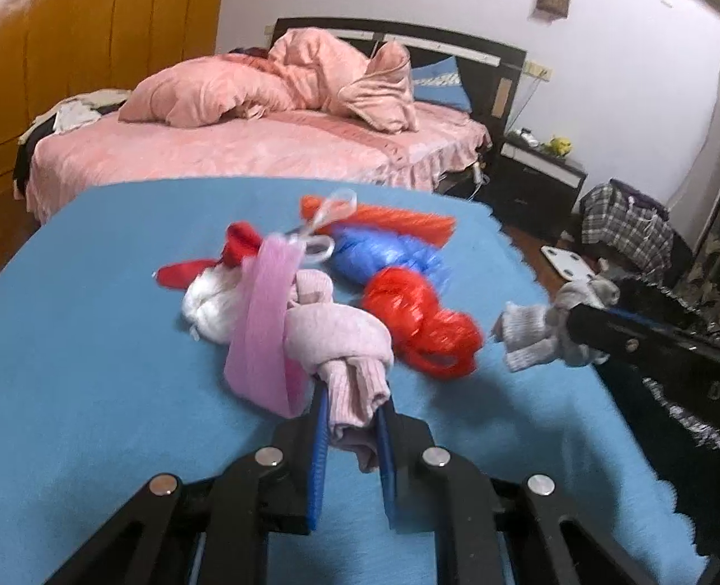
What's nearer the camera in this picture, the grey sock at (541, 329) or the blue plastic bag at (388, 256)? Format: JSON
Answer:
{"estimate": "grey sock"}
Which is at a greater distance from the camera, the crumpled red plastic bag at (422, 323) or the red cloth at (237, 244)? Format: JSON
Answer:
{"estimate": "crumpled red plastic bag"}
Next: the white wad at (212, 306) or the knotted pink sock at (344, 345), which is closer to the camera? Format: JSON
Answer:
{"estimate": "knotted pink sock"}
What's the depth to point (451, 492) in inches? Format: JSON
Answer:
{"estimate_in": 2.4}
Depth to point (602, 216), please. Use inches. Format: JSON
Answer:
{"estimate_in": 60.7}
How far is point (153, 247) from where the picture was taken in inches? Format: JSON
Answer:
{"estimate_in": 10.8}
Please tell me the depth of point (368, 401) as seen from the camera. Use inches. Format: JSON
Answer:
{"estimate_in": 4.0}
